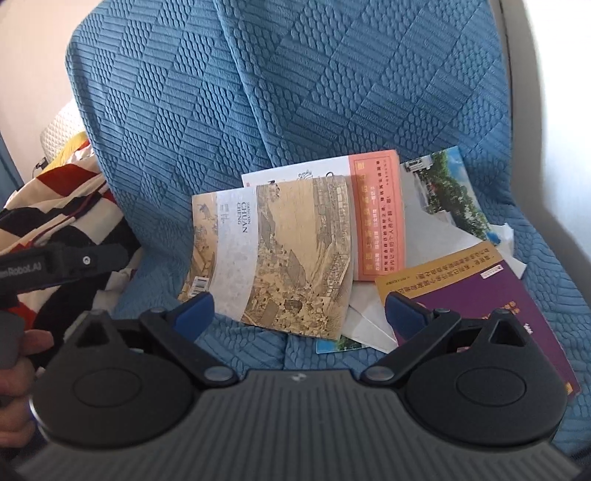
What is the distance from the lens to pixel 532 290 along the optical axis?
217mm

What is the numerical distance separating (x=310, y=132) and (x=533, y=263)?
0.325m

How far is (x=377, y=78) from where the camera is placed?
0.926 feet

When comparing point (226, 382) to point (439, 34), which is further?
point (439, 34)

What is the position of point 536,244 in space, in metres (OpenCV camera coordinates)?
(0.301, 0.017, 0.253)

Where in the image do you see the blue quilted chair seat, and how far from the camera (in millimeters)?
(236, 340), 305 millimeters

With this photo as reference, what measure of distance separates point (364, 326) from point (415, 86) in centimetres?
28.7

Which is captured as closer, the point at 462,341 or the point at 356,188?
the point at 462,341

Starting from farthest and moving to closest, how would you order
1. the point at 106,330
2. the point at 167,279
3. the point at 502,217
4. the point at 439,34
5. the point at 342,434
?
1. the point at 167,279
2. the point at 502,217
3. the point at 439,34
4. the point at 106,330
5. the point at 342,434

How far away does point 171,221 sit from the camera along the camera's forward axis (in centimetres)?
47.1

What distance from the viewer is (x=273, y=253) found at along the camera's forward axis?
34.2 cm

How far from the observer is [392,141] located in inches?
13.23

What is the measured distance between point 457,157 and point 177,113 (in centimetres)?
41.7

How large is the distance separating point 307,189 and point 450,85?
0.750ft

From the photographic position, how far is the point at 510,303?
0.657ft

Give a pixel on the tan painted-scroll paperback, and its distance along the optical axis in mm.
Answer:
(280,255), 336 mm

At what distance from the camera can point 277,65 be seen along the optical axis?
0.934ft

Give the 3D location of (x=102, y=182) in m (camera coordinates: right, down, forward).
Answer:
(-0.462, -0.113, 0.506)

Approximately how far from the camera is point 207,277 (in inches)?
15.52
